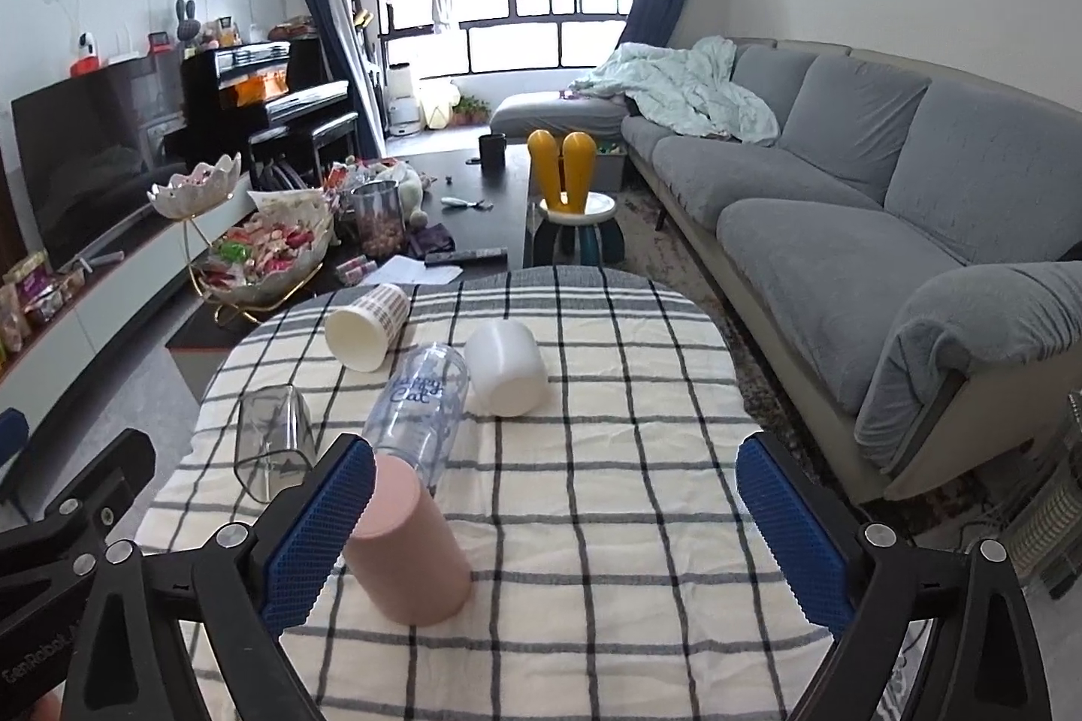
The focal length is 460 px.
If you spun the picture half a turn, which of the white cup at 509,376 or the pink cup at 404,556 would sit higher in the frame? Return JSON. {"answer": "the pink cup"}
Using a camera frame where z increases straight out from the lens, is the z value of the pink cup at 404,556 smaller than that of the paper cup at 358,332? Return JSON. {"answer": "yes"}
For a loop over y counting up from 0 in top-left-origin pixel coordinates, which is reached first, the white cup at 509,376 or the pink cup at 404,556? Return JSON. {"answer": "the white cup"}
